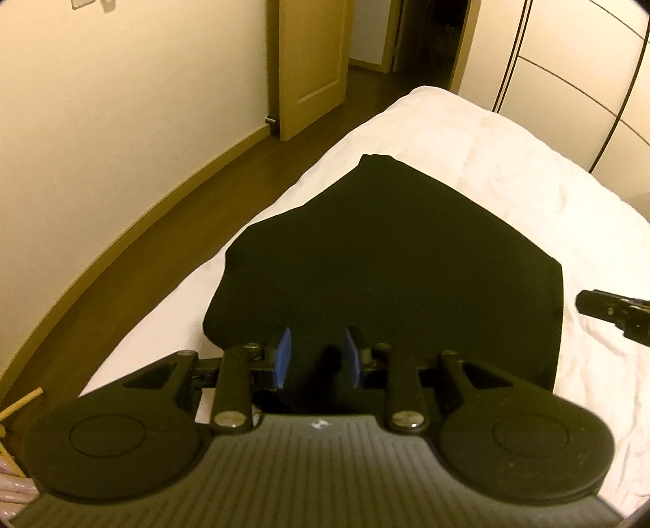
What is the depth value of the spot at 479,353? Reply in plain English.
From the viewpoint of this photo, the spot at 479,353 is 0.171 m away.
How do the spot at 352,289 and the wooden door at pixel 309,65 compare, which is closer to the camera? Reply in plain English. If it isn't there, say "unknown".
In the comparison between the spot at 352,289 and the wooden door at pixel 309,65, the closer to the camera is the spot at 352,289.
Where in the image can you see the white bed? If it isn't there, say "unknown".
508,163
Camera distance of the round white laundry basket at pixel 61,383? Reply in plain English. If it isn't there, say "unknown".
unknown
